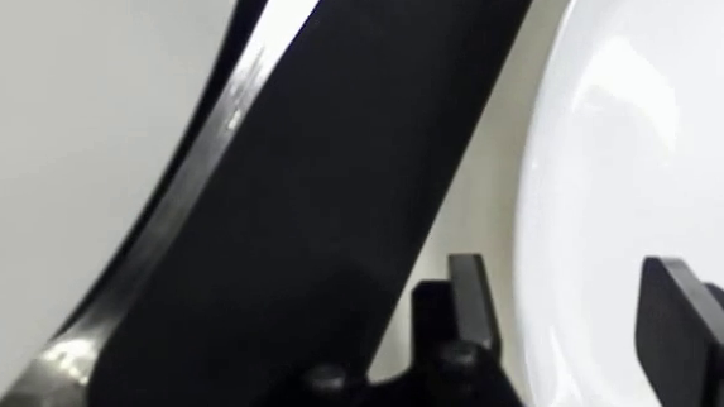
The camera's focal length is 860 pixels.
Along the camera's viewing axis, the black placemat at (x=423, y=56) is 174 millimeters out.
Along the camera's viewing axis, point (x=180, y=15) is 118 millimeters out.
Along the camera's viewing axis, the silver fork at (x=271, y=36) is 148 millimeters out.
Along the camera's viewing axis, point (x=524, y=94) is 195 millimeters out.
